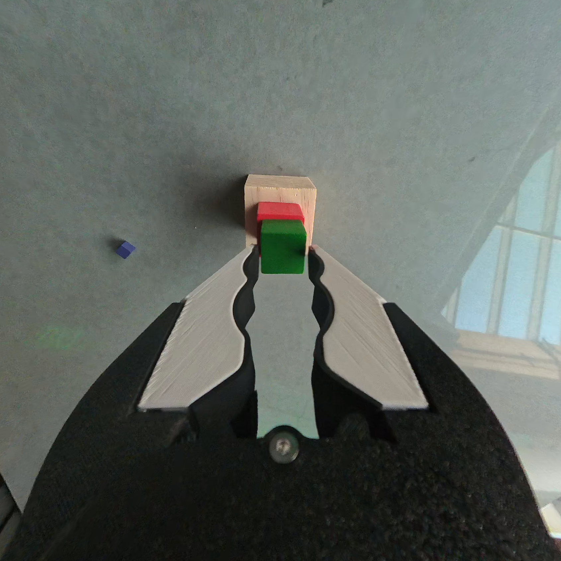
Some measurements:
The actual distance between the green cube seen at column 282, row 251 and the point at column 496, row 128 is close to 8.5 inches.
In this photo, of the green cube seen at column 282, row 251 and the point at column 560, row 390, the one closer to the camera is the green cube seen at column 282, row 251.
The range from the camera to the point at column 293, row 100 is 7.8 inches.
